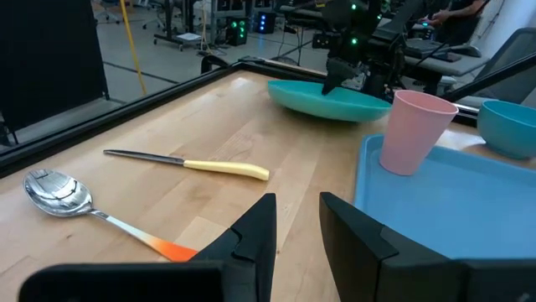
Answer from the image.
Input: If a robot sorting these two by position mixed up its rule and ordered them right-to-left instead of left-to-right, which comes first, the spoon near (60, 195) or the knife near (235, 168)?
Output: The knife
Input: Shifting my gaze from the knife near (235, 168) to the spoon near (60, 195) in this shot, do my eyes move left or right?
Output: Left
